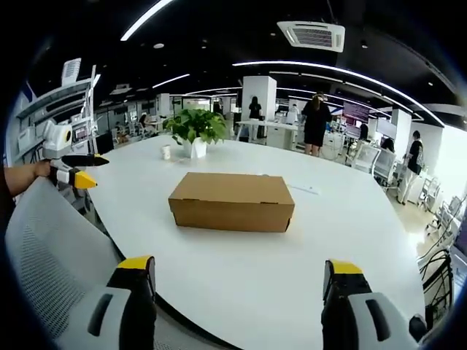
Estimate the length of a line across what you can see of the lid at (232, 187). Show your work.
Physical size ≈ 29.6 cm
Edge pixels: (177, 186), (288, 190)
Size in pixels = √((288 - 177)² + (190 - 186)²) = 111 px
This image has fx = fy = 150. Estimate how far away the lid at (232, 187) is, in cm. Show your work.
Depth = focal length · physical size / size in pixels = 150 · 29.6 / 111 = 40.0 cm
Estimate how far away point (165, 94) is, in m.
5.210
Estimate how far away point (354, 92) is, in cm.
406.6
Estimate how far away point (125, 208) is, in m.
0.427
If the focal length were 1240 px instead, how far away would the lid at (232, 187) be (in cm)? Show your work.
Depth = focal length · physical size / size in pixels = 1240 · 29.6 / 111 = 330.7 cm
